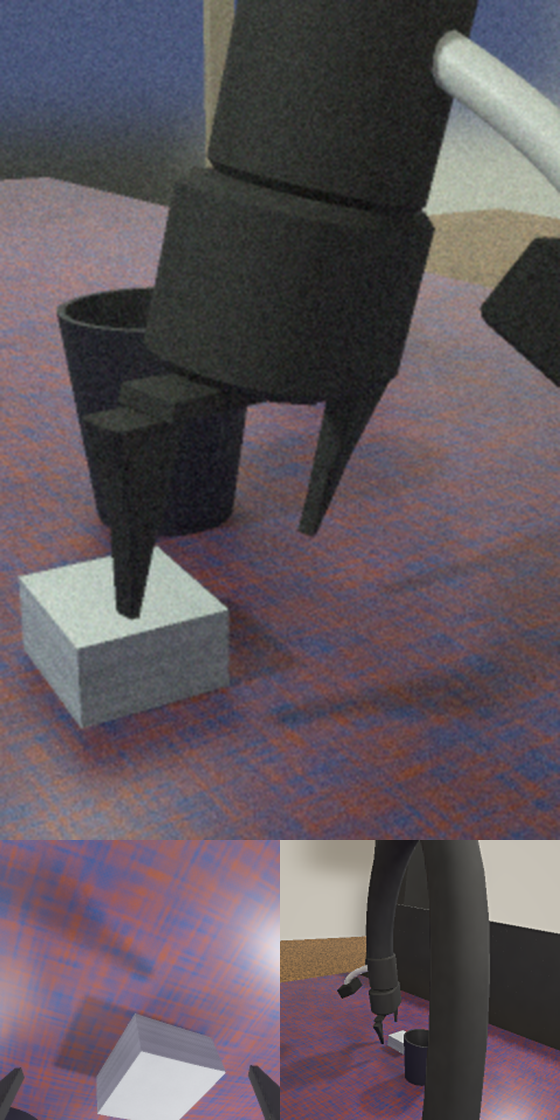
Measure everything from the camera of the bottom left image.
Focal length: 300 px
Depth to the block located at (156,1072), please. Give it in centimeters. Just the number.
13.5

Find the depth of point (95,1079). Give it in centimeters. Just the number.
17.3

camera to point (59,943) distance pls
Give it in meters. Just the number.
0.124

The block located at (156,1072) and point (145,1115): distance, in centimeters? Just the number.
3.9

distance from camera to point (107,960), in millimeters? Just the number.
131

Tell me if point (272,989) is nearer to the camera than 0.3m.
yes

